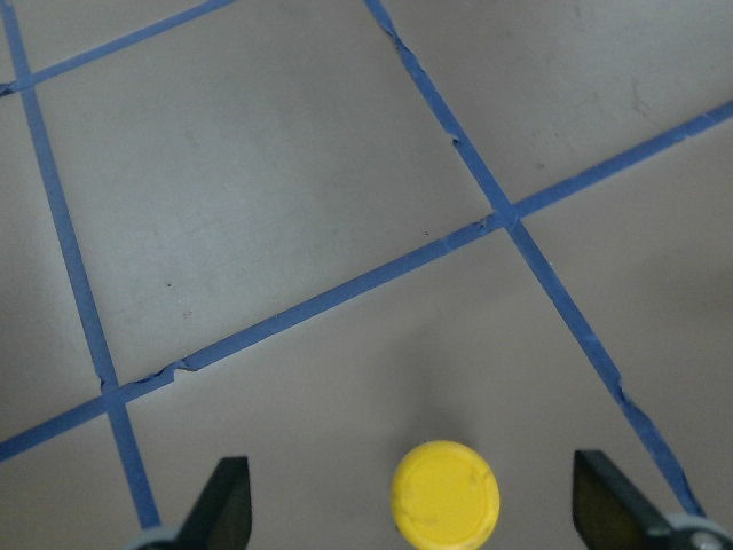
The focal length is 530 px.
| the surface at 47,73 depth value | 372 millimetres |
| the surface at 462,78 depth from viewpoint | 339 millimetres |
| depth to the surface at 76,393 | 291 millimetres |
| camera depth of the surface at 359,277 | 299 millimetres |
| measured distance the surface at 462,78 to the surface at 244,31 | 155 millimetres |
| the surface at 56,206 observed depth | 334 millimetres |
| depth reading for the surface at 141,199 | 330 millimetres |
